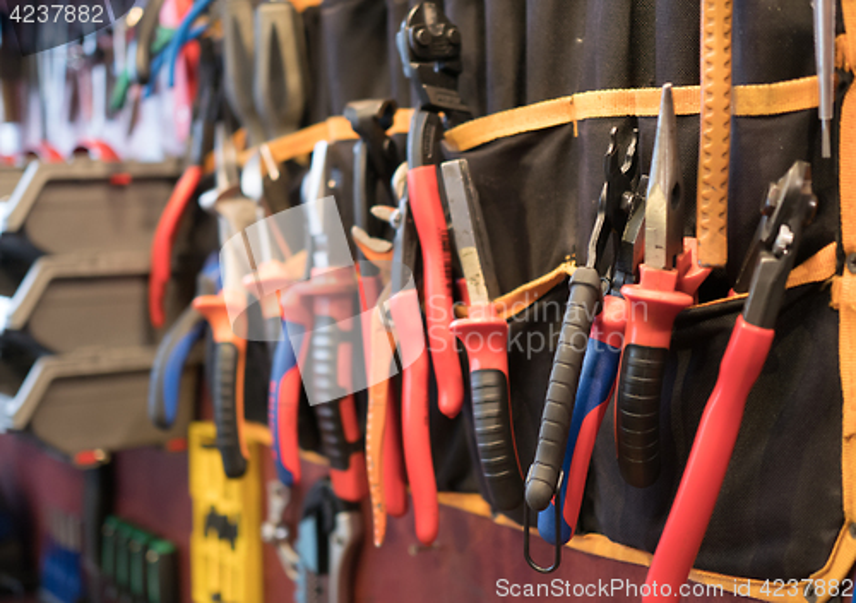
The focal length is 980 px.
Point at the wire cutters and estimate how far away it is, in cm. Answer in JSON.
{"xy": [603, 328], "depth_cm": 43.2}
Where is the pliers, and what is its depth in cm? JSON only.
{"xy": [372, 286], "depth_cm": 54.6}
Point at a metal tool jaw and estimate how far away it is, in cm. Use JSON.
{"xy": [665, 192], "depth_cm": 40.2}
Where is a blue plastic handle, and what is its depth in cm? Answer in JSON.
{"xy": [582, 408], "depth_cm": 43.1}
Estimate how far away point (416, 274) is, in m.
0.517
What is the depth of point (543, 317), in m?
0.503
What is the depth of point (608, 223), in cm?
43.9
